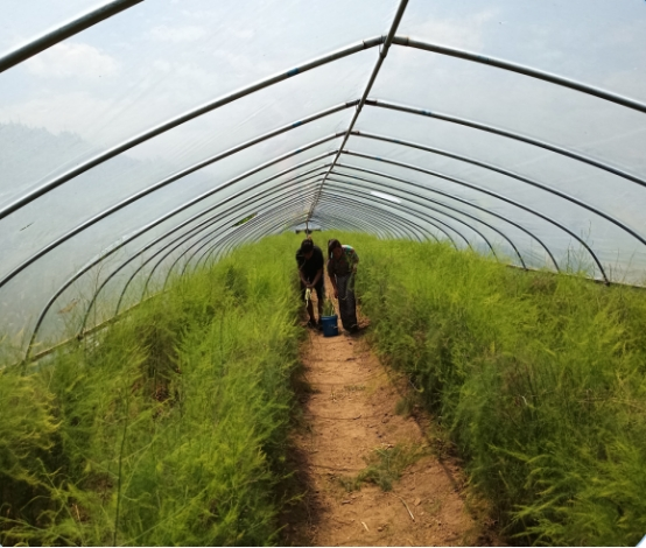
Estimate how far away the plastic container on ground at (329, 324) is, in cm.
808.6
